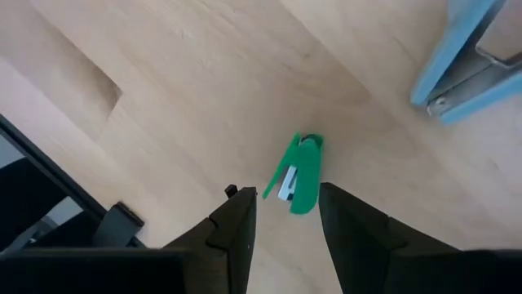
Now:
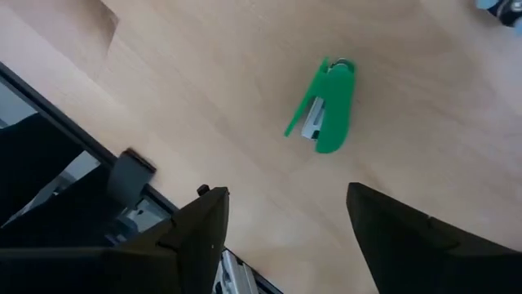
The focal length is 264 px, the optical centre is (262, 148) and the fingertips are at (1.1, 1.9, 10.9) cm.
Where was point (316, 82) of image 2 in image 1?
[290, 152]
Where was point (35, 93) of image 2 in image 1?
[29, 143]
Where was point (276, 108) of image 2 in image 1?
[256, 172]
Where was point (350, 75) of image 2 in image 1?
[317, 148]
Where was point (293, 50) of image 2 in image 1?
[270, 123]
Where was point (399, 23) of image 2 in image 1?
[356, 108]
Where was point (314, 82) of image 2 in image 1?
[288, 152]
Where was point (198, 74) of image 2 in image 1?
[188, 140]
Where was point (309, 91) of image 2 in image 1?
[284, 159]
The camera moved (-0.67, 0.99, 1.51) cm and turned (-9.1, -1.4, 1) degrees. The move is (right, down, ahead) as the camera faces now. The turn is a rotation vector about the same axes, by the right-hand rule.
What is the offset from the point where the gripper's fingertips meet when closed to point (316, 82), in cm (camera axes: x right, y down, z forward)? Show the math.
Match in image 1: (290, 152)
Lens distortion: small
With the camera's turn undone = (290, 152) rotated by (9.1, 1.4, -1) degrees = (297, 109)
Shift in y = 109 − 82 = 27 px
Pixels from centre = 109 − 148 = -39 px
Depth = (focal length × move down − pixels from centre × move ahead) ÷ shift = (264 × 0.99 − (-39) × 1.51) ÷ 27 = (261.36 − (-58.89)) ÷ 27 = 320.25 ÷ 27 = 11.9 cm
Right of the camera = (x − centre x) × depth ÷ focal length = (316 − 262) × 11.9 ÷ 264 = 2.4 cm
Down from the camera = (y − centre y) × depth ÷ focal length = (82 − 148) × 11.9 ÷ 264 = -3.0 cm
Offset = (right, down, depth) − fingertips = (2.4, -3.0, 11.9) − (1.1, 1.9, 10.9) = (1.3, -4.9, 1.0) cm
Between the fingers? no
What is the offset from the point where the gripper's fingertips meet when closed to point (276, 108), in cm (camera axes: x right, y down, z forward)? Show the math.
Match in image 1: (256, 172)
Lens distortion: small
With the camera's turn undone = (256, 172) rotated by (9.1, 1.4, -1) degrees = (263, 130)
Shift in y = 130 − 108 = 22 px
Pixels from centre = 130 − 148 = -18 px
Depth = (focal length × move down − pixels from centre × move ahead) ÷ shift = (264 × 0.99 − (-18) × 1.51) ÷ 22 = (261.36 − (-27.18)) ÷ 22 = 288.54 ÷ 22 = 13.1 cm
Right of the camera = (x − centre x) × depth ÷ focal length = (276 − 262) × 13.1 ÷ 264 = 0.7 cm
Down from the camera = (y − centre y) × depth ÷ focal length = (108 − 148) × 13.1 ÷ 264 = -2.0 cm
Offset = (right, down, depth) − fingertips = (0.7, -2.0, 13.1) − (1.1, 1.9, 10.9) = (-0.4, -3.9, 2.2) cm
Between the fingers? no
